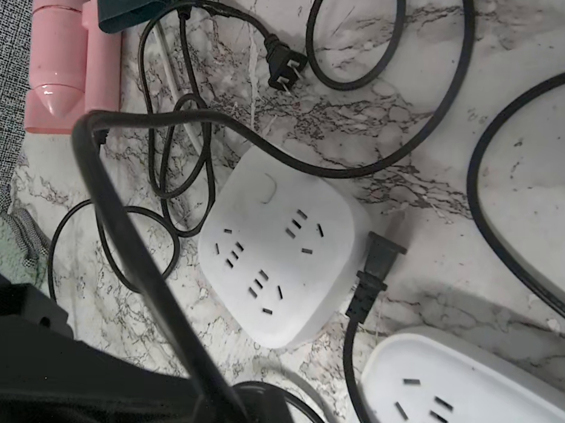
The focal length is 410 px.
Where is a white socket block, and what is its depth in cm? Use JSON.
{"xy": [286, 230], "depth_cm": 23.9}
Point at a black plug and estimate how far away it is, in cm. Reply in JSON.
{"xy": [286, 61], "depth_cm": 27.4}
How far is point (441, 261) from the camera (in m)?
0.21
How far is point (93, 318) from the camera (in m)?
0.40
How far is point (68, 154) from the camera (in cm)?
48.4
